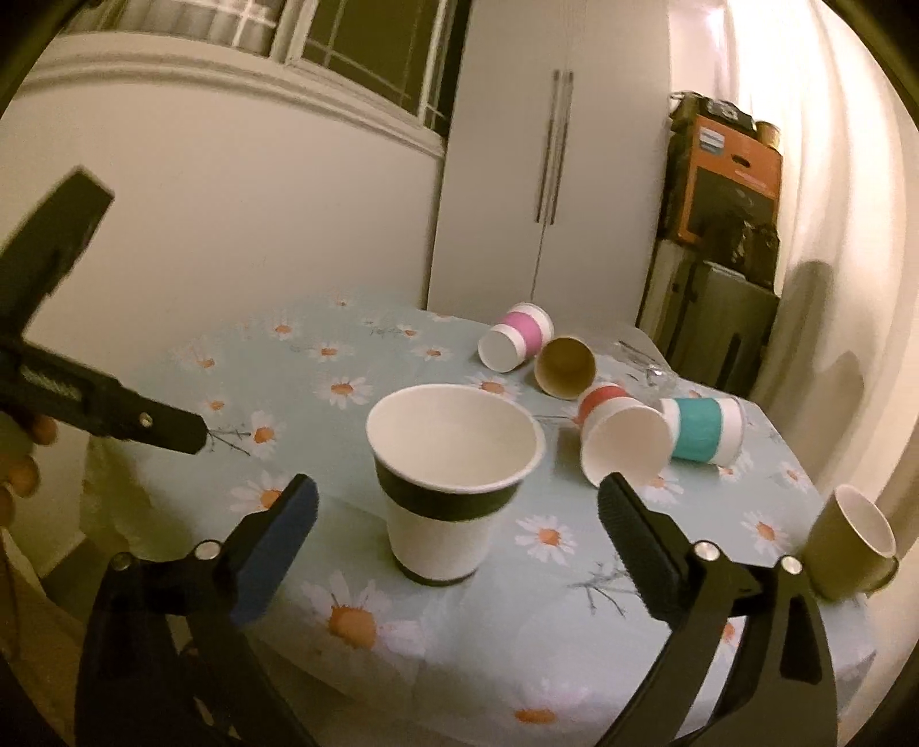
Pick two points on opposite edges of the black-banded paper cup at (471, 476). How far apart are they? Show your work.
Real span ≈ 6.1 cm
Edge pixels: (386, 495), (538, 463)
Apparent span = √((538 - 386)² + (495 - 463)²) = 155 px
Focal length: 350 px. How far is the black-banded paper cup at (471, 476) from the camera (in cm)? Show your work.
Distance = focal length · real span / apparent span = 350 · 6.1 / 155 = 13.8 cm
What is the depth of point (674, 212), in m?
1.09
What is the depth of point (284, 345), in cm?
41.8
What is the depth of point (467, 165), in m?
1.42
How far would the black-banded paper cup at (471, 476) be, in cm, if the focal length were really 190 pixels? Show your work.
Distance = focal length · real span / apparent span = 190 · 6.1 / 155 = 7.5 cm
